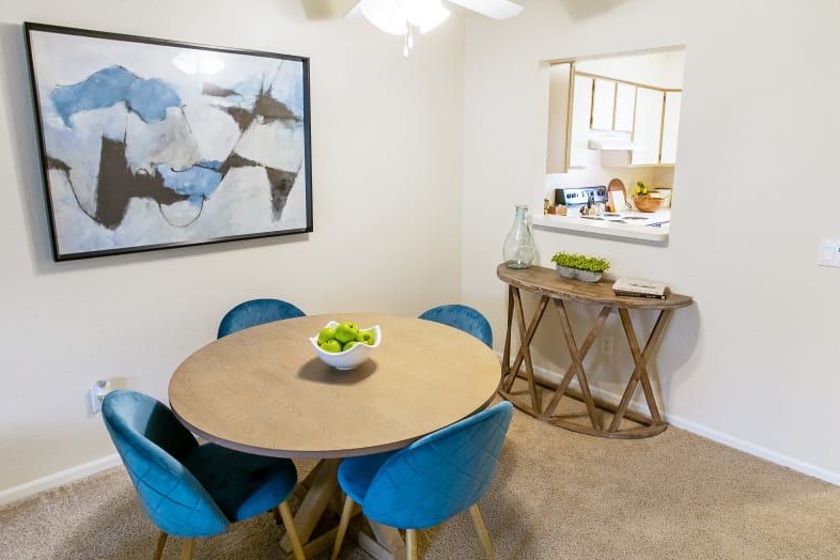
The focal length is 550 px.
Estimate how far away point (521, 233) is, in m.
3.305
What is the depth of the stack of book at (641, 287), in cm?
273.2
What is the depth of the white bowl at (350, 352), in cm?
182.2
